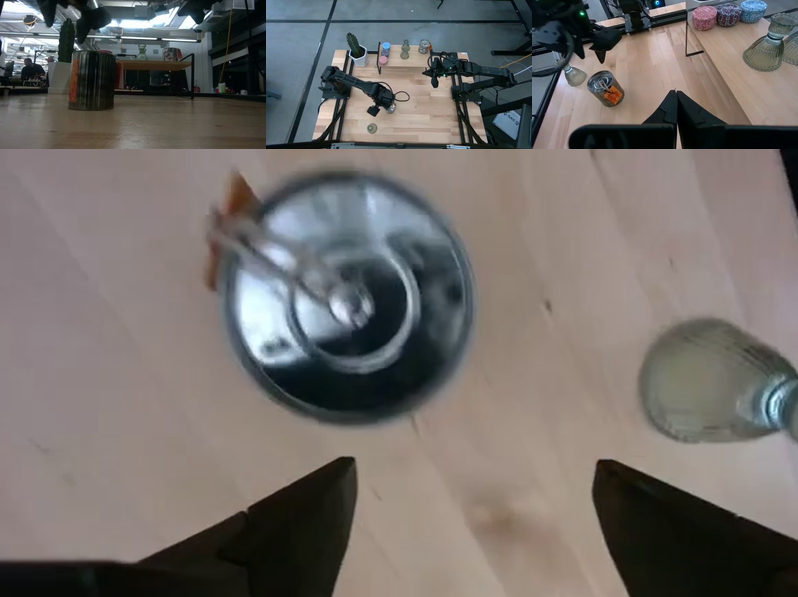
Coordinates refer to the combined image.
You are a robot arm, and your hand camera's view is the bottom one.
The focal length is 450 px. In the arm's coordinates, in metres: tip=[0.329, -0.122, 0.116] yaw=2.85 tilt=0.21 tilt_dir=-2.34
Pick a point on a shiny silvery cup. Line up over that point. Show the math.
Shiny silvery cup: pixel (345, 293)
Spot straight below the gripper: (429, 398)
Gap right in the image ≈ -0.033 m
Gap up in the image ≈ 0.047 m
Image right, in the arm's axes = (cos(yaw), sin(yaw)) = (cos(2.85), sin(2.85)) = (-0.958, 0.287)
Image up, in the arm's axes = (-sin(yaw), cos(yaw)) = (-0.287, -0.958)
Move = gap right · image right + gap up · image up = -0.033 · (-0.958, 0.287) + 0.047 · (-0.287, -0.958) = (0.018, -0.054) m
Target = tip + move = (0.329, -0.122) + (0.018, -0.054) = (0.347, -0.176) m
Distance to move = √(0.018² + (-0.054)²) = 0.057 m
Already lined up (within 0.02 m)? 0.057 ≥ 0.02, so no
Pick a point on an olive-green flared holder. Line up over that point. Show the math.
Olive-green flared holder: pixel (716, 396)
Spot straight below the gripper: (429, 398)
Gap right in the image ≈ 0.140 m
Gap up in the image ≈ 0.003 m
Image right, in the arm's axes = (cos(yaw), sin(yaw)) = (cos(2.85), sin(2.85)) = (-0.958, 0.287)
Image up, in the arm's axes = (-sin(yaw), cos(yaw)) = (-0.287, -0.958)
Move = gap right · image right + gap up · image up = 0.140 · (-0.958, 0.287) + 0.003 · (-0.287, -0.958) = (-0.135, 0.037) m
Target = tip + move = (0.329, -0.122) + (-0.135, 0.037) = (0.194, -0.085) m
Distance to move = √((-0.135)² + 0.037²) = 0.140 m
Already lined up (within 0.02 m)? 0.140 ≥ 0.02, so no
